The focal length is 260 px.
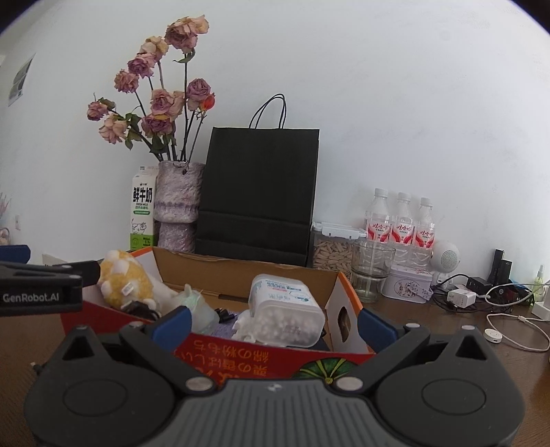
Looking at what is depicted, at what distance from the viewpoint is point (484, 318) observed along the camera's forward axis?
1.274 ft

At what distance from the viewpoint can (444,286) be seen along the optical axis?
0.539 m

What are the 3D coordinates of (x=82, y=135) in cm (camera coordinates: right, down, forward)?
(-75.6, -44.0, 71.3)

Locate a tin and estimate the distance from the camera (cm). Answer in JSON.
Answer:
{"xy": [407, 283], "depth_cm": 47.8}

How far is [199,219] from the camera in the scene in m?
0.561

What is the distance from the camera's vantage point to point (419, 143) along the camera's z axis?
0.540 metres

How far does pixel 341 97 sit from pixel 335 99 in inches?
0.73

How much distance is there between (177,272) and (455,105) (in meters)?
0.804

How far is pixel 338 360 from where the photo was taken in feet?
0.577

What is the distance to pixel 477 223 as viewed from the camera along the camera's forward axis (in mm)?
542

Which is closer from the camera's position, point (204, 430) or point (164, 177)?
point (204, 430)

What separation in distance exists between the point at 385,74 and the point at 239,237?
575 mm

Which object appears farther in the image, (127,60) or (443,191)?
(127,60)

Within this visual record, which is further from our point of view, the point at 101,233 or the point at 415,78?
the point at 101,233

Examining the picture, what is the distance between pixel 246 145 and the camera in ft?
1.723

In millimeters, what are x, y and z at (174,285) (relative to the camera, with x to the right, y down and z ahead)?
(-179, 65, 422)

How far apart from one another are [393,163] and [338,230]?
24.5 cm

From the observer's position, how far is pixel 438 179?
547 millimetres

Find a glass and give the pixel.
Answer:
[371, 271]
